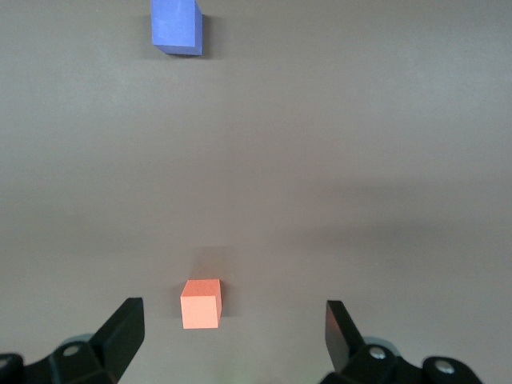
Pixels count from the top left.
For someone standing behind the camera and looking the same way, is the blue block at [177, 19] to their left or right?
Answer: left
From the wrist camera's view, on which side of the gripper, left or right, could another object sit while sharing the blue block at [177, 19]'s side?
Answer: left
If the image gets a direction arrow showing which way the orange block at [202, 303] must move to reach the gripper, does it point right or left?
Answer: right
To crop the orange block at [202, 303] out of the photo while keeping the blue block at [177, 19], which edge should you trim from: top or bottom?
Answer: bottom
